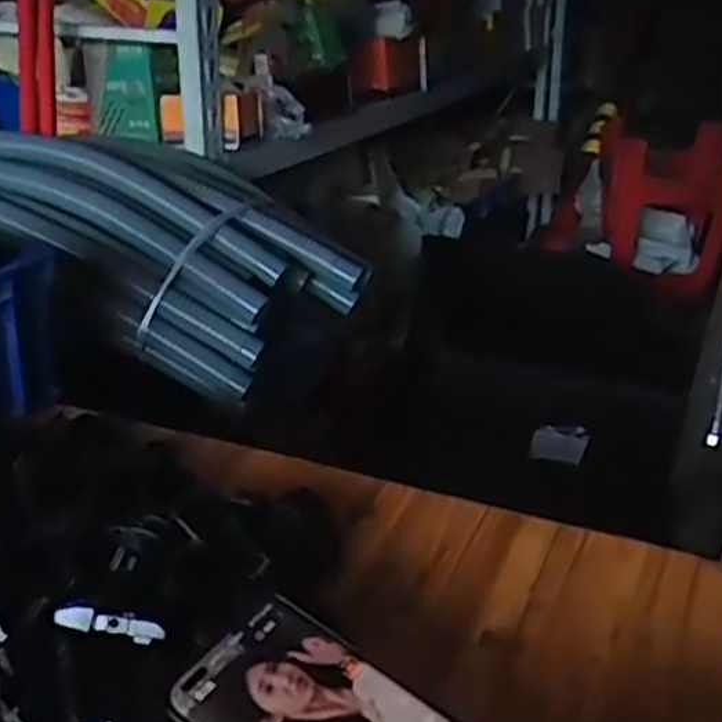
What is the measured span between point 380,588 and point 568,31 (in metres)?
2.078

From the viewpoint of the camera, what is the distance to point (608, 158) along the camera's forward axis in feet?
7.919

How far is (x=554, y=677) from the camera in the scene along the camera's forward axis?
0.450 meters

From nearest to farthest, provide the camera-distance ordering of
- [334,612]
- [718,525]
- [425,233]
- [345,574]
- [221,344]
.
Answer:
[334,612]
[345,574]
[221,344]
[718,525]
[425,233]

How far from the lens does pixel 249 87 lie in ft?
3.847

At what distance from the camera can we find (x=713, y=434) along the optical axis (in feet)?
3.905

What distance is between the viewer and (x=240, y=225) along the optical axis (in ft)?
3.020

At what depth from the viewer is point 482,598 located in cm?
50.3

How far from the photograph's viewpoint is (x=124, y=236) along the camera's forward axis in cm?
85.7

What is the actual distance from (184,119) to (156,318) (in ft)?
1.132

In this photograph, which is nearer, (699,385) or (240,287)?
(240,287)

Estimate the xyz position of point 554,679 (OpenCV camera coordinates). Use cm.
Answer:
(9.7, 15.9, 44.8)

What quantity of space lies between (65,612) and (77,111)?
94.4 cm

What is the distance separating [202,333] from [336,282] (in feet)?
0.577

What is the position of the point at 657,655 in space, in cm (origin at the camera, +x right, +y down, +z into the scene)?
(15.5, 15.3, 46.6)

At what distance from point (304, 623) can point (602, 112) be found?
8.448 feet

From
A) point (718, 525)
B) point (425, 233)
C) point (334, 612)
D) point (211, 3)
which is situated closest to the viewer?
point (334, 612)

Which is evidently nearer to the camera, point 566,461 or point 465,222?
point 566,461

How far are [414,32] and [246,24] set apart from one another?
1.285 ft

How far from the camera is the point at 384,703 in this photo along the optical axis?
391 mm

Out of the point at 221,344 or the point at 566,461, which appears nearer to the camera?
the point at 221,344

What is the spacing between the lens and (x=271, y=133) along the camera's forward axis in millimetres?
1153

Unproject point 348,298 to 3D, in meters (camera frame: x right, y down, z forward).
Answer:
(-0.014, -0.070, 0.969)
